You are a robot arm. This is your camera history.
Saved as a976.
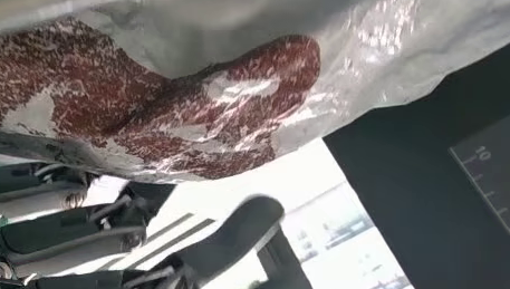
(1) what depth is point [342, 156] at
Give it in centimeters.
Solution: 23.2 cm
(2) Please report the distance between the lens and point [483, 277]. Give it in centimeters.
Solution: 20.4 cm
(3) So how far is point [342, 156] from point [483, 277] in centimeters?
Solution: 7.3 cm
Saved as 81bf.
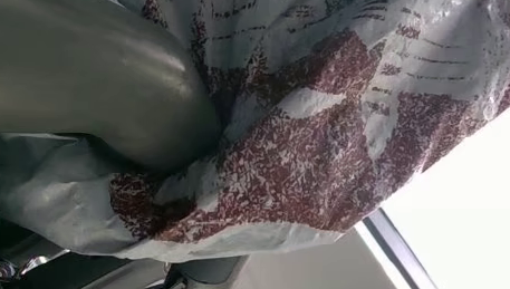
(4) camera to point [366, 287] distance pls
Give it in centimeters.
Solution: 309.3 cm
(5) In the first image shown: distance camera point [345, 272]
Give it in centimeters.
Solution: 263.6 cm
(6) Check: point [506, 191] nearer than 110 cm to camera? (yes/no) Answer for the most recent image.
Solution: no
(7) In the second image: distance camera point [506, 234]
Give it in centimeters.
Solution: 265.8 cm
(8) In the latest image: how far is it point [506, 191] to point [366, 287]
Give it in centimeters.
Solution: 98.1 cm
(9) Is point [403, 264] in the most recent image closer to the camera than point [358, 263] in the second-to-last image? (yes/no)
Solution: no
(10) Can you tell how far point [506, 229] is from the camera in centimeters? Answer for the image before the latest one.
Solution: 20.5 cm
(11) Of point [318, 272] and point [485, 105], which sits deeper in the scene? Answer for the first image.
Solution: point [318, 272]
